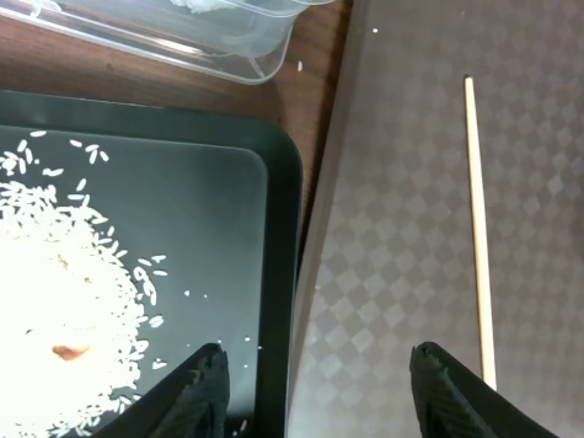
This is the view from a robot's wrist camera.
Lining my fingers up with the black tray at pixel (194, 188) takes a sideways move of 65 mm to the left.
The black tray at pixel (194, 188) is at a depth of 214 mm.
